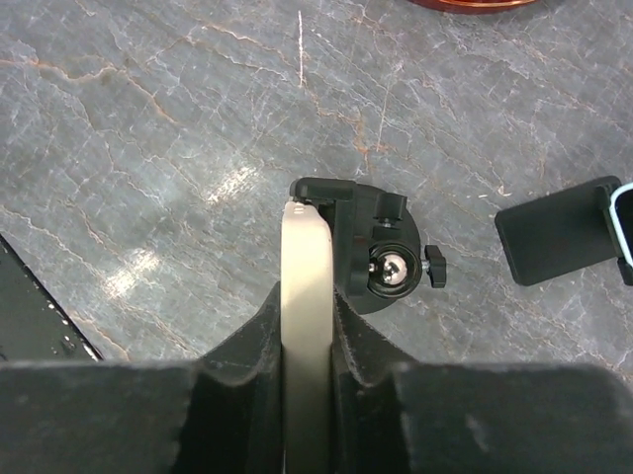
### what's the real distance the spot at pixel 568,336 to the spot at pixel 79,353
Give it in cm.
Approximately 43.5 centimetres.

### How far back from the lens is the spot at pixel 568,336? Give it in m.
I'd say 0.342 metres.

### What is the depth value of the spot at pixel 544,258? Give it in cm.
About 33.6 centimetres from the camera.

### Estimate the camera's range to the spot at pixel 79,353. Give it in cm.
It's roughly 33.8 centimetres from the lens.

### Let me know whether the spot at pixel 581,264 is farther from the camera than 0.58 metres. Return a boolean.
False

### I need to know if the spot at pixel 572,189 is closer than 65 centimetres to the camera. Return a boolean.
True

